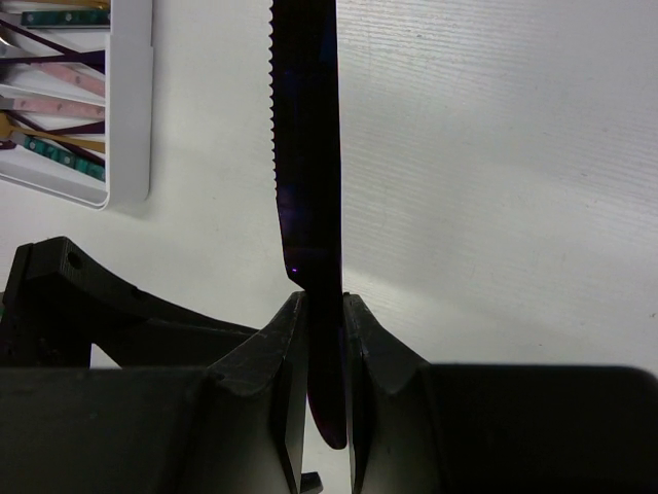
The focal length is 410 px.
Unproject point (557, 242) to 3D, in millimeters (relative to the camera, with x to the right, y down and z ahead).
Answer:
(138, -2, 239)

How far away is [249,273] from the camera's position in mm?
331

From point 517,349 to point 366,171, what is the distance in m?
0.153

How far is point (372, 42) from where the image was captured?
25.5 centimetres

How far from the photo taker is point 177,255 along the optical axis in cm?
35.6

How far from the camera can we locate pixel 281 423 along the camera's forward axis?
68 mm

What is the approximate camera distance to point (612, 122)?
0.711 ft

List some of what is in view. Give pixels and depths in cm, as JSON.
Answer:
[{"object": "dark purple knife", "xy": [306, 154], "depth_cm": 11.3}]

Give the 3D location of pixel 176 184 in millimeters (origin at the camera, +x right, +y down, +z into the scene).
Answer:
(-125, -51, 340)

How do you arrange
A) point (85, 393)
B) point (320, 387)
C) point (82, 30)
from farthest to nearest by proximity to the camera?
point (82, 30) → point (320, 387) → point (85, 393)

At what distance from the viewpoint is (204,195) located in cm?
33.2

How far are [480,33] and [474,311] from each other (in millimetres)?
170

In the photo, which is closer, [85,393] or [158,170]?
[85,393]

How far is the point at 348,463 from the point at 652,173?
29.5 cm

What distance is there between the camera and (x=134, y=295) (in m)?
0.179

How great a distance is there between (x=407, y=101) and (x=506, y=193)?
0.084 meters

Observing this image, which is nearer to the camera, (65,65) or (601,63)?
(601,63)

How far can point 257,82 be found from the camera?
0.957ft
